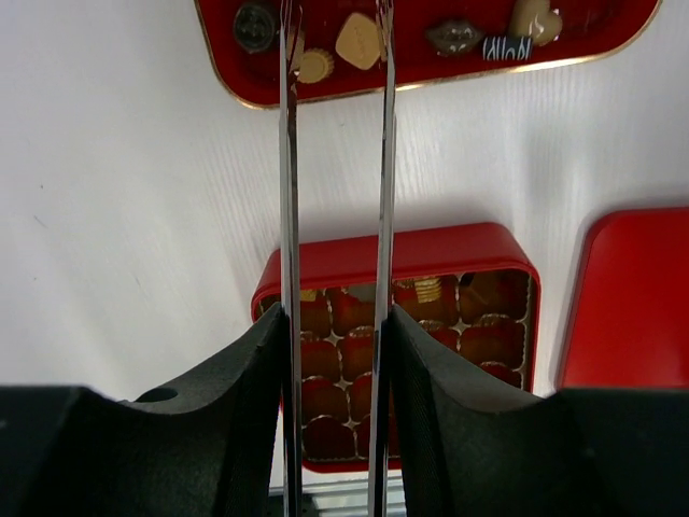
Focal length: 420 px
[request] How far and in which direction is the tan heart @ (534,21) from the gripper's fingertips? Give it as x, y, z in cm using camera axes x right, y down, z forward.
[reply] (10.5, -14.7, 7.5)
